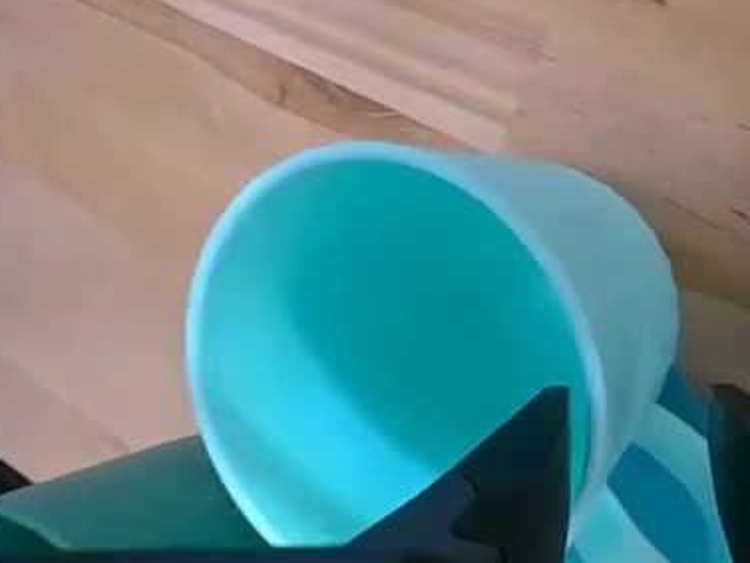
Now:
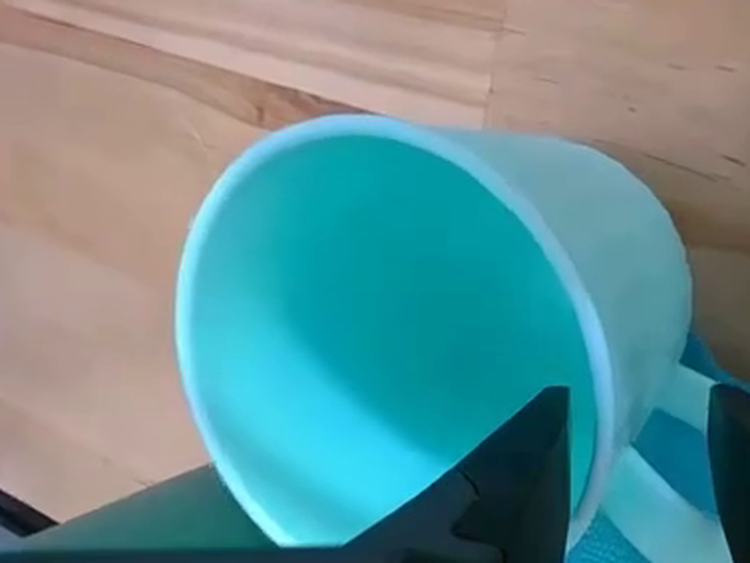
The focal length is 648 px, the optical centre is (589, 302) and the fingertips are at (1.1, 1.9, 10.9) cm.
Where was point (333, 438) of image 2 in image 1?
[331, 436]
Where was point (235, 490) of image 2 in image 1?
[228, 484]
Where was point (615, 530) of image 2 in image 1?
[580, 559]
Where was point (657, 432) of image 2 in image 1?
[630, 467]
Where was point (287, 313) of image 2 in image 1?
[295, 314]
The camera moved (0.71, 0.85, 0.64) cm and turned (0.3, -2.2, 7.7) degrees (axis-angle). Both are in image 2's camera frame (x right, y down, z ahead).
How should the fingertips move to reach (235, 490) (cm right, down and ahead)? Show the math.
Match in image 1: (228, 484)
Lens distortion: small
Corrected for the turn = (228, 484) rotated by (-0.3, 2.2, -7.7) degrees = (286, 528)
Shift in x = 286 - 235 = 51 px
Pixels from centre = 286 - 589 = -303 px
Depth = (focal length · move right - pixels from centre · move ahead) / shift = (648 · 0.71 - (-303) · 0.64) / 51 = (460.08 - (-193.92)) / 51 = 654 / 51 = 12.8 cm
Right of the camera = (x - centre x) · depth / focal length = (235 - 589) · 12.8 / 648 = -7.0 cm
Down from the camera = (y - centre y) · depth / focal length = (490 - 302) · 12.8 / 648 = 3.7 cm
Offset = (right, down, depth) - fingertips = (-7.0, 3.7, 12.8) - (1.1, 1.9, 10.9) = (-8.1, 1.8, 1.9) cm
Would the fingertips close on that exact spot? no
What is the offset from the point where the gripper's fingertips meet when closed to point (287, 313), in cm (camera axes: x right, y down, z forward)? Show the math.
Match in image 1: (295, 314)
Lens distortion: small
Corrected for the turn = (295, 314) rotated by (-0.3, 2.2, -7.7) degrees = (329, 354)
Shift in x = 329 - 287 = 42 px
Pixels from centre = 329 - 589 = -260 px
Depth = (focal length · move right - pixels from centre · move ahead) / shift = (648 · 0.71 - (-260) · 0.64) / 42 = (460.08 - (-166.4)) / 42 = 626.48 / 42 = 14.9 cm
Right of the camera = (x - centre x) · depth / focal length = (287 - 589) · 14.9 / 648 = -6.9 cm
Down from the camera = (y - centre y) · depth / focal length = (313 - 302) · 14.9 / 648 = 0.3 cm
Offset = (right, down, depth) - fingertips = (-6.9, 0.3, 14.9) - (1.1, 1.9, 10.9) = (-8.0, -1.6, 4.0) cm
Would the fingertips close on that exact spot? no
